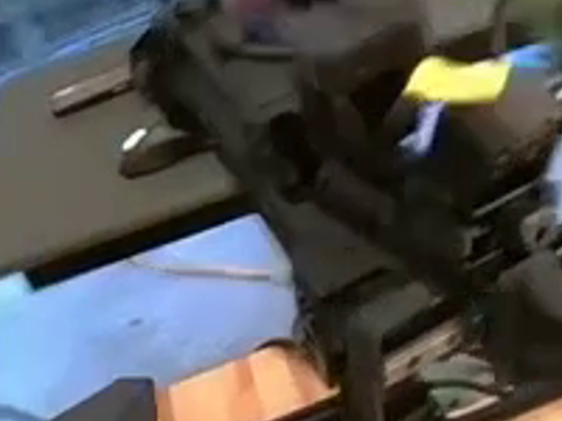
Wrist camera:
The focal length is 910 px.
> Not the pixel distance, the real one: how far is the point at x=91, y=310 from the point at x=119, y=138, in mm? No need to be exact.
1532 millimetres
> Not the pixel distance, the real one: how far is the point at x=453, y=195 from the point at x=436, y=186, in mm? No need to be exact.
10 millimetres
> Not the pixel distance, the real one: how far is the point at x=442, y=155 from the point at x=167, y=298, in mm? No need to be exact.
2181 millimetres
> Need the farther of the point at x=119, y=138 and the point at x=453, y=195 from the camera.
the point at x=119, y=138
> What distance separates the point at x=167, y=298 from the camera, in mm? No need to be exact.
2504 millimetres
